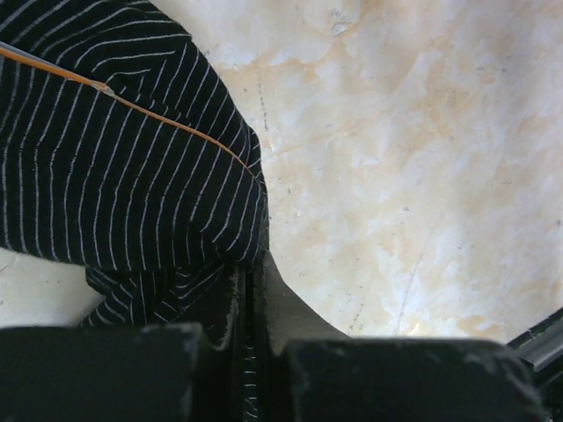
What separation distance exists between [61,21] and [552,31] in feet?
0.92

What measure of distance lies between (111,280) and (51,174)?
0.155 feet

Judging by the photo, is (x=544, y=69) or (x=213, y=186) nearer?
(x=213, y=186)

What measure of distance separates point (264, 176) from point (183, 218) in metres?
0.06

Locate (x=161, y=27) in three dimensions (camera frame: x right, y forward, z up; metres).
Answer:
(-0.047, 0.144, 0.071)

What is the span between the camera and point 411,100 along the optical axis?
0.709 feet

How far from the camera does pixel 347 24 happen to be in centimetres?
18.7

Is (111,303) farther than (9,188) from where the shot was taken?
Yes

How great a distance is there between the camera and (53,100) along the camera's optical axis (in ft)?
0.43

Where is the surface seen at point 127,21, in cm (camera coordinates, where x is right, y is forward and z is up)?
(-5.8, 13.8, 7.1)

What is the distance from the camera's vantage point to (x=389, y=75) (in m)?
0.20

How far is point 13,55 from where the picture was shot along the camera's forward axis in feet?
0.41

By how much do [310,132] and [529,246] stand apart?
0.701ft

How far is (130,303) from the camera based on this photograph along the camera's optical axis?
148mm

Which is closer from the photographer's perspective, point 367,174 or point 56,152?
point 56,152

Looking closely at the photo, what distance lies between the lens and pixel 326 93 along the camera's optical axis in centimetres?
19.1

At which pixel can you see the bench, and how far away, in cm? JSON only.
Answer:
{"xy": [445, 176], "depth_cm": 24.2}

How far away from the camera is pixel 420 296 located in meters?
0.26
